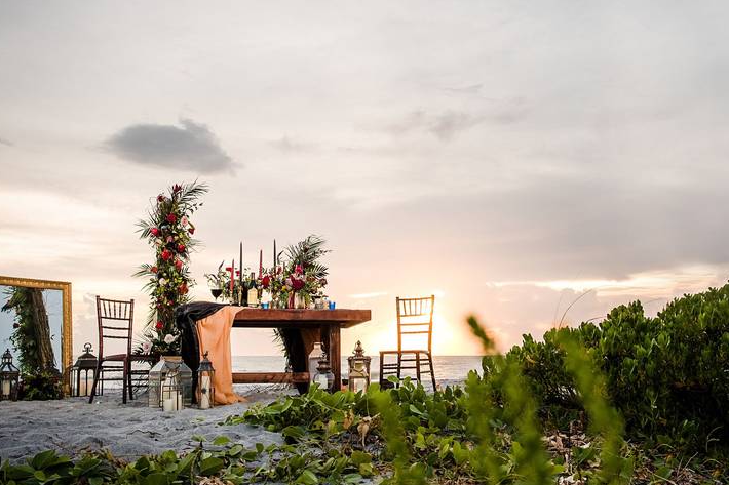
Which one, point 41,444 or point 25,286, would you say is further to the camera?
point 25,286

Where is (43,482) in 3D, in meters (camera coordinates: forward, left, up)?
(3.00, 1.36, -1.02)

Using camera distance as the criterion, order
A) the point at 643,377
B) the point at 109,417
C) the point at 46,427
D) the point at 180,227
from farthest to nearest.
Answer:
the point at 180,227, the point at 109,417, the point at 46,427, the point at 643,377

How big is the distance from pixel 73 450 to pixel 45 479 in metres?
0.69

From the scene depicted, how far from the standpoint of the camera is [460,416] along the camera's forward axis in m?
4.09

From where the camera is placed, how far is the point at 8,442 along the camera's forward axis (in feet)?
12.1

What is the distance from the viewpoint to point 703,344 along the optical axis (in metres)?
3.73

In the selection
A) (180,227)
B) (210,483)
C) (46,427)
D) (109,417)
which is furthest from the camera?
(180,227)

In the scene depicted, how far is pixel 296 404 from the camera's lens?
14.1ft

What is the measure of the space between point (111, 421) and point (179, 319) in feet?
8.07

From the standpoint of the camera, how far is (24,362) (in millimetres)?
8995

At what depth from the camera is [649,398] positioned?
3.69 meters

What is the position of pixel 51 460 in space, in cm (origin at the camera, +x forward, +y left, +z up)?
(317, 140, -98)

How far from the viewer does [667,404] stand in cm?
372

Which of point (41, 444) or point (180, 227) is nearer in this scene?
point (41, 444)

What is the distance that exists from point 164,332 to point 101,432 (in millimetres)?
5423

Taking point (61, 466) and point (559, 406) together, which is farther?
point (559, 406)

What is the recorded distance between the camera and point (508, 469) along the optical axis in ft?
9.48

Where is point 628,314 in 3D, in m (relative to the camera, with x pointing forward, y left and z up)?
(4.17, -1.66, -0.45)

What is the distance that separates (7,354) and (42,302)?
0.84 meters

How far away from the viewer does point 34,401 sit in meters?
8.27

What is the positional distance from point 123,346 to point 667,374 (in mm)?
7138

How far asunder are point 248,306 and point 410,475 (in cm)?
729
